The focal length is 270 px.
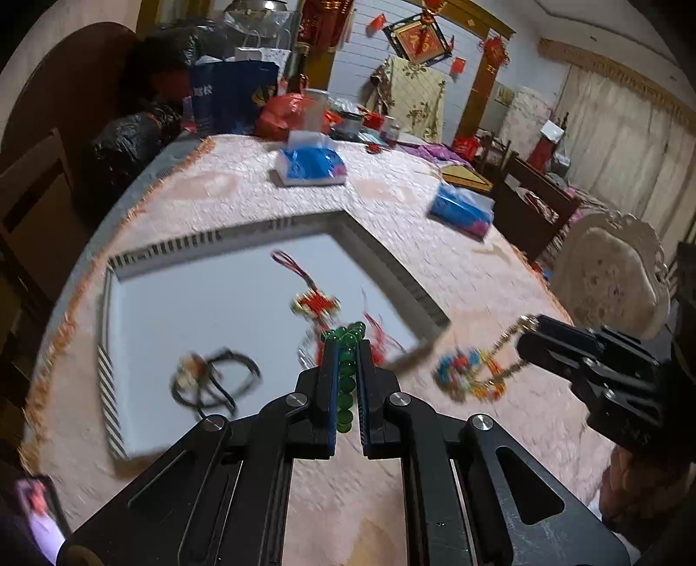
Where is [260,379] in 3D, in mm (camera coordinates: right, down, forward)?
(-73, 82, 217)

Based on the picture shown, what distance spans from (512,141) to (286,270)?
3741mm

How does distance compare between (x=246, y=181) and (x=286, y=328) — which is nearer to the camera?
(x=286, y=328)

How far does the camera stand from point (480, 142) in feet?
8.91

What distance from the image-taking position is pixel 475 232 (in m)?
0.50

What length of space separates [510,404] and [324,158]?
0.52 m

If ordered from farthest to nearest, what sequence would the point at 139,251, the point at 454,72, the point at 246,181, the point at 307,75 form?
the point at 454,72 → the point at 307,75 → the point at 246,181 → the point at 139,251

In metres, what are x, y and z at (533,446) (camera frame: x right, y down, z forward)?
(0.212, 0.179, 0.204)

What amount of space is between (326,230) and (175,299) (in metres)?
0.23

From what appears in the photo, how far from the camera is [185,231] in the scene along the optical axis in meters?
0.34

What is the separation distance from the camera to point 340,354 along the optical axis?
0.405 ft

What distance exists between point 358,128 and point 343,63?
209.4 cm

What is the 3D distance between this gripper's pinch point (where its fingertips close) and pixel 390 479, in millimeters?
137

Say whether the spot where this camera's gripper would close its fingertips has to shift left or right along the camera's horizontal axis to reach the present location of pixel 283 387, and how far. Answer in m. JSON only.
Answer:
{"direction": "left", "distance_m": 0.052}

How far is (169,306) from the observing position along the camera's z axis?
0.795 feet

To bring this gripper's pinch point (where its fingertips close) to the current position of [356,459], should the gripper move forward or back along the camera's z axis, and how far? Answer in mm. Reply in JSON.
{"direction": "forward", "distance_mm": 54}

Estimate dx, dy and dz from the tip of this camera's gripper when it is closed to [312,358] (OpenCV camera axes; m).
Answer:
(-0.029, 0.033, 0.114)

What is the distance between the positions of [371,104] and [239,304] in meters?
2.88

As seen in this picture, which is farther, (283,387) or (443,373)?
(443,373)

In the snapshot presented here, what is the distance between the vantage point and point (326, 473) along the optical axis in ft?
0.56

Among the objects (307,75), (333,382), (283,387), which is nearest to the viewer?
(333,382)

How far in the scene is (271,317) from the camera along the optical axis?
266 millimetres

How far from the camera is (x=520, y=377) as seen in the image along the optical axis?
0.27 meters

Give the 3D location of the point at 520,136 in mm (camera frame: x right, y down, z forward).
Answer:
(2296, -1945, 2526)

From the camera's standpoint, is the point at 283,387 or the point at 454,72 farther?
the point at 454,72

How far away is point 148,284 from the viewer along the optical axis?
0.830 ft

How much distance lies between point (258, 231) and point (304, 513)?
31.1 centimetres
